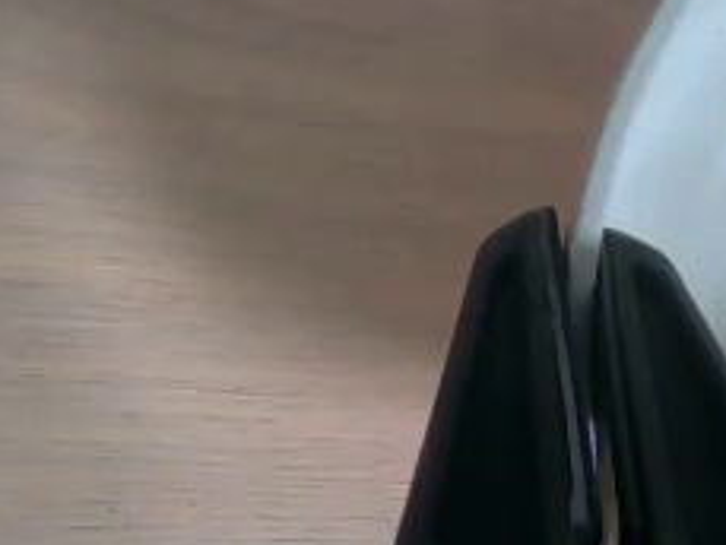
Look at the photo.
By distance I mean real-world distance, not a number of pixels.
spatial distance the point at (233, 518) to the point at (524, 134): 9.0 cm.
the point at (112, 359) to the point at (388, 163) straight line: 5.9 cm.
the point at (71, 115) ↔ the point at (207, 489) distance: 6.1 cm.
